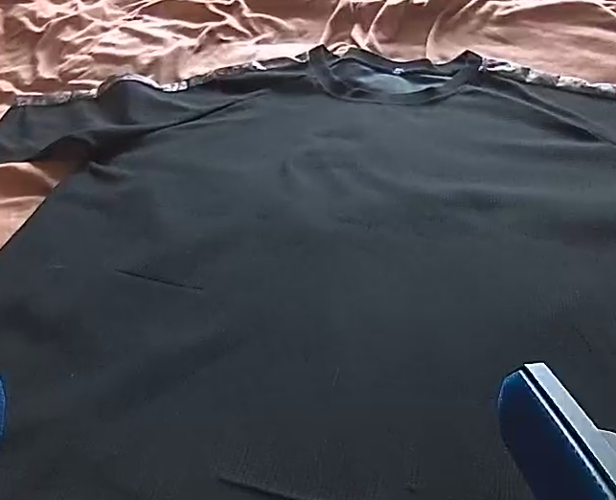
What's the distance to the surface at x=148, y=376 from the camera position?
Answer: 31.9 centimetres.
Find the real distance, not the image one, between the surface at x=593, y=64 and the black T-shirt near x=353, y=277.
Answer: 45.1 centimetres.
Which has the lower depth value, the black T-shirt near x=353, y=277 or the surface at x=504, y=173?
Answer: The black T-shirt near x=353, y=277.
